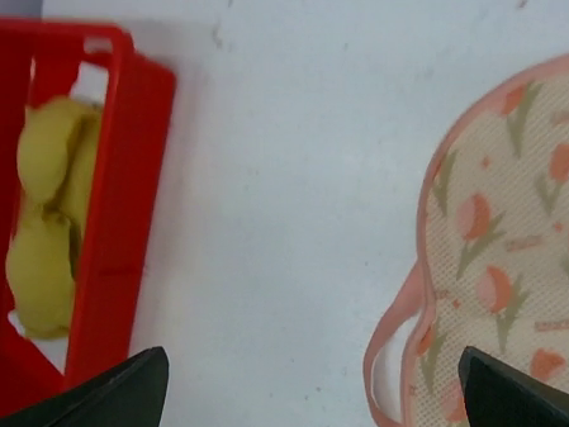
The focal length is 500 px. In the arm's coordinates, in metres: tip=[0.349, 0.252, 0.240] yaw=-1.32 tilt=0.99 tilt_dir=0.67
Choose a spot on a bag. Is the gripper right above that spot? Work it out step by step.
Bag: pixel (564, 205)
Going straight down, the gripper lands at: (479, 310)
Offset right in the image ≈ 0.051 m
Offset up in the image ≈ 0.060 m
Image right, in the arm's axes = (cos(yaw), sin(yaw)) = (cos(-1.32), sin(-1.32)) = (0.248, -0.969)
Image up, in the arm's axes = (-sin(yaw), cos(yaw)) = (0.969, 0.248)
Move = offset right * image right + offset up * image up = 0.051 * (0.248, -0.969) + 0.060 * (0.969, 0.248) = (0.071, -0.035) m
Goal = tip + move = (0.349, 0.252) + (0.071, -0.035) = (0.420, 0.217) m
Distance to move = sqrt(0.071^2 + (-0.035)^2) = 0.079 m
Lined up (within 0.02 m)? 0.079 >= 0.02, so no
